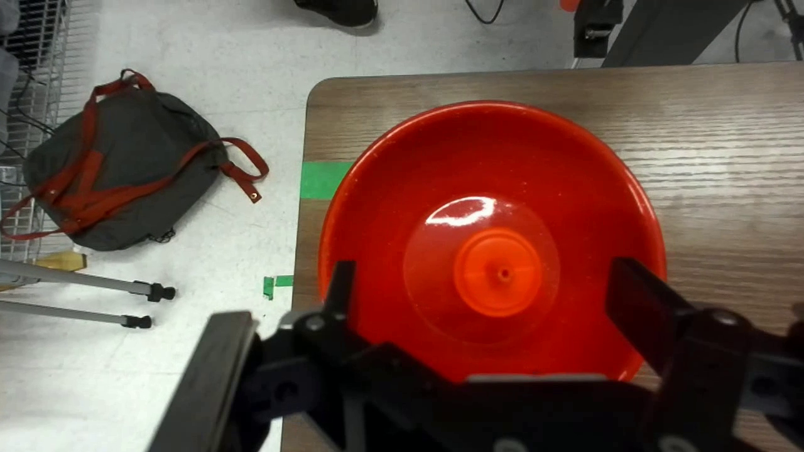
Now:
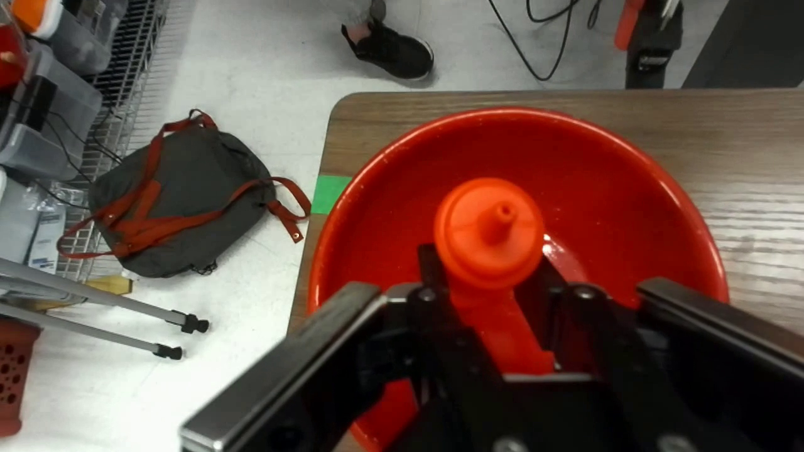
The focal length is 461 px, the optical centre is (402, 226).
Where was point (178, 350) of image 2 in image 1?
[147, 319]
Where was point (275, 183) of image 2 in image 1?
[225, 144]
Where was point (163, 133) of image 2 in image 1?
[95, 97]
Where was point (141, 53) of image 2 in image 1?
[55, 9]
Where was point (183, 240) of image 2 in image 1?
[135, 210]
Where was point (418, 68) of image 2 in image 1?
[362, 15]
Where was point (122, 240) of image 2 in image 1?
[70, 216]
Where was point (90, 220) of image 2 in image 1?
[31, 197]
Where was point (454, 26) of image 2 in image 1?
out of view
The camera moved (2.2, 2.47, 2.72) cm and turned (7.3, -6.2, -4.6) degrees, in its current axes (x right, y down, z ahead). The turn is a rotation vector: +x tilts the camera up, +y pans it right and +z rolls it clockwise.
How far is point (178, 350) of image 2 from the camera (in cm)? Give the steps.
Match in image 1: (147, 319)
Lens distortion: small
Without the rotation = (147, 319) rotated by (-7.3, 6.2, 4.6) degrees = (193, 357)
Parallax in x = 193 - 178 = 15 px
Pixels from centre = 193 - 402 = -209 px
Depth = (focal length * move right - pixels from centre * move ahead) / parallax = (461 * 2.2 - (-209) * 2.72) / 15 = (1014.2 - (-568.48)) / 15 = 1582.68 / 15 = 105.5 cm
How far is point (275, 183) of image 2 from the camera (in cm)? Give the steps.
Match in image 1: (225, 144)
Lens distortion: small
Without the rotation = (225, 144) rotated by (-7.3, 6.2, 4.6) degrees = (287, 194)
Parallax in x = 287 - 275 = 12 px
Pixels from centre = 287 - 402 = -115 px
Depth = (focal length * move right - pixels from centre * move ahead) / parallax = (461 * 2.2 - (-115) * 2.72) / 12 = (1014.2 - (-312.8)) / 12 = 1327 / 12 = 110.6 cm
